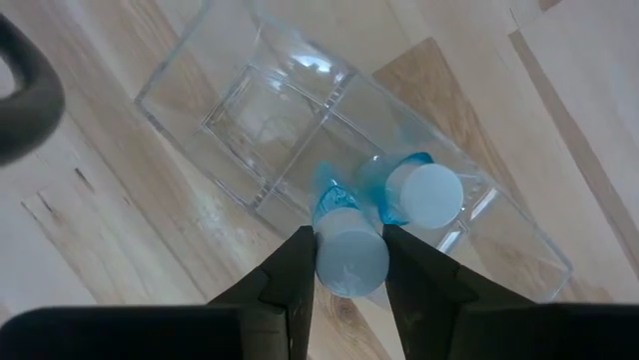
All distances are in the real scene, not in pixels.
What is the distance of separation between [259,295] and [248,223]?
146 mm

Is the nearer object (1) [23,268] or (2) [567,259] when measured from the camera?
(1) [23,268]

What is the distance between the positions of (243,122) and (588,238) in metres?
0.25

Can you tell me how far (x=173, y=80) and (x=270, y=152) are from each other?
7.2 centimetres

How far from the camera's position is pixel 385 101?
0.20m

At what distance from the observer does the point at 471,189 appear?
214mm

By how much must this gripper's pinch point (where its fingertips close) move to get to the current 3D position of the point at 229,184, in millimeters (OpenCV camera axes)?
(-67, -18, 90)

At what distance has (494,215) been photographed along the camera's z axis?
21.7cm

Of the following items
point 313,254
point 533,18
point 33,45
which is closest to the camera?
point 313,254

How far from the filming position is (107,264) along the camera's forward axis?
19.7 cm

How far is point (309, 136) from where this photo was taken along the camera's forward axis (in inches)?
7.97

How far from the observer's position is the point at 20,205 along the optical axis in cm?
19.0

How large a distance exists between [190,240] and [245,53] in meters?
0.12

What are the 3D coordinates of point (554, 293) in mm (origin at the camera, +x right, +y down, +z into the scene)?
(164, 78, 225)

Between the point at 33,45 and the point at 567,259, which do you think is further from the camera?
the point at 567,259

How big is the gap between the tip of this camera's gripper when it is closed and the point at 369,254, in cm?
1.7

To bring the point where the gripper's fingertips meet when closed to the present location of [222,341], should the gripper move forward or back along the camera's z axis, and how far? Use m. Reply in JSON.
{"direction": "back", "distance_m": 0.074}

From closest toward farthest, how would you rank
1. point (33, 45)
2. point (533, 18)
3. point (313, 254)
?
point (313, 254), point (33, 45), point (533, 18)

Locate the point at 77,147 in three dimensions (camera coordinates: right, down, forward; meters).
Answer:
(-0.146, -0.021, 0.191)

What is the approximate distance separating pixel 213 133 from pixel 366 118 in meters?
0.10

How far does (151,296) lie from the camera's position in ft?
0.66

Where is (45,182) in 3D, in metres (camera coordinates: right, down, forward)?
(-0.165, 0.000, 0.190)

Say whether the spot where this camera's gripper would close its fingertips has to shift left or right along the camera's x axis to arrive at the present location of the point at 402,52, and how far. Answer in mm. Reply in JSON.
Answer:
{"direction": "right", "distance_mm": 41}

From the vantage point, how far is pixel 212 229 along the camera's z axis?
0.20m

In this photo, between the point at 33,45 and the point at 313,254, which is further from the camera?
the point at 33,45

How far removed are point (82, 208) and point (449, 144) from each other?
0.23m

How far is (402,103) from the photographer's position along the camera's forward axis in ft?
0.68
